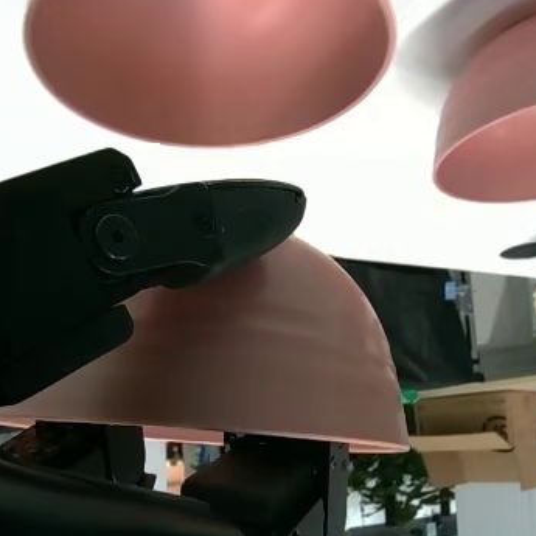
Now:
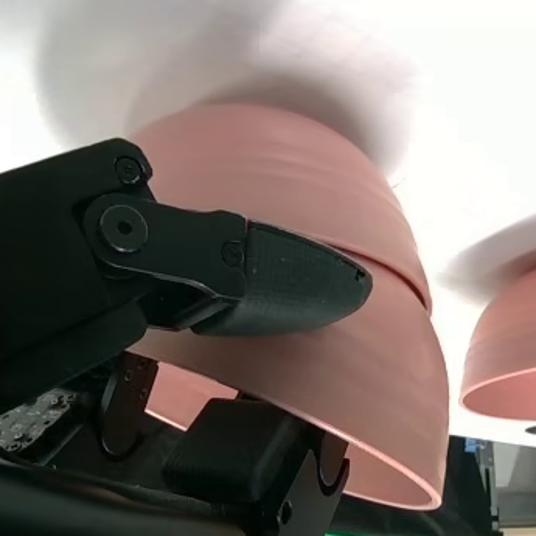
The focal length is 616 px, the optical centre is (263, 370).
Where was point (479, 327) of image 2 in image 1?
[448, 102]
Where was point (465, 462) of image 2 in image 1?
[445, 308]
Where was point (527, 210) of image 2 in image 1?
out of view
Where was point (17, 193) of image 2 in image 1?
on the gripper
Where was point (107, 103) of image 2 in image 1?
out of view
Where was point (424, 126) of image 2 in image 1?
out of view
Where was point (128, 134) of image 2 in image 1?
out of view
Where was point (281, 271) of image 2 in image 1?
on the gripper
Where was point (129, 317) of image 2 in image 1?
on the gripper
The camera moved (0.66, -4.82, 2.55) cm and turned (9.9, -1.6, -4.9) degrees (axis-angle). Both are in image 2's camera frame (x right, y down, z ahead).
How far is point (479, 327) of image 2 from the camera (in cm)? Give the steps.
Match in image 1: (448, 102)
Lens distortion: small
Without the rotation = (448, 102) rotated by (-9.9, 1.6, 4.9) degrees = (473, 235)
Shift in y = 235 − 327 = -92 px
Pixels from centre = 235 − 370 = -135 px
Depth = (focal length × move down − pixels from centre × move ahead) / shift = (616 × (-4.82) − (-135) × 2.55) / (-92) = (-2969.12 − (-344.25)) / (-92) = -2624.87 / (-92) = 28.5 cm
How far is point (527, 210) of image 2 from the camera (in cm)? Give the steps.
Match in image 1: out of view, so can't triangulate
Estimated depth ≈ 24.5 cm
